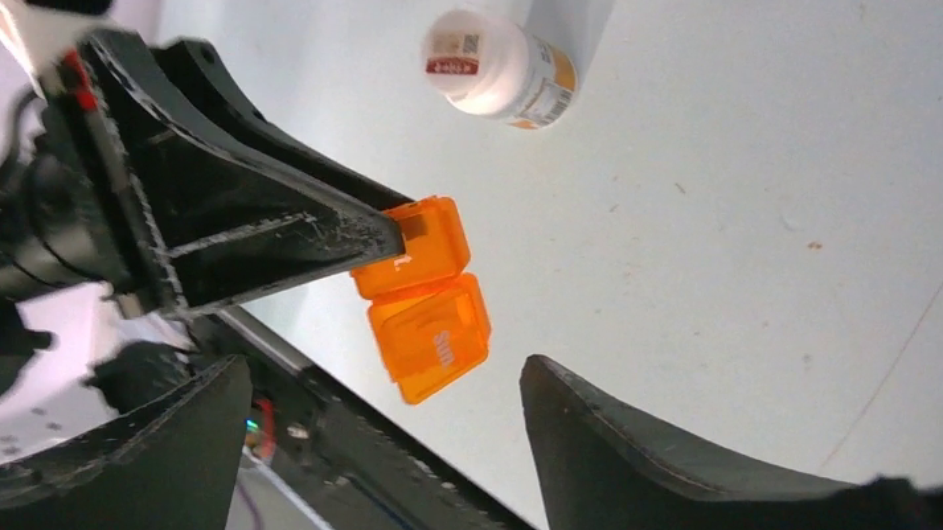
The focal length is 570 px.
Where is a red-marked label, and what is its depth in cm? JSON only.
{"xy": [452, 65], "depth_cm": 27.6}
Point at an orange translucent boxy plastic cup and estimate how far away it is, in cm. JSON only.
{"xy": [425, 300], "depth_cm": 19.1}
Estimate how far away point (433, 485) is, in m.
0.44
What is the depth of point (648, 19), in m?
0.31
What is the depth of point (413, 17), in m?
0.41
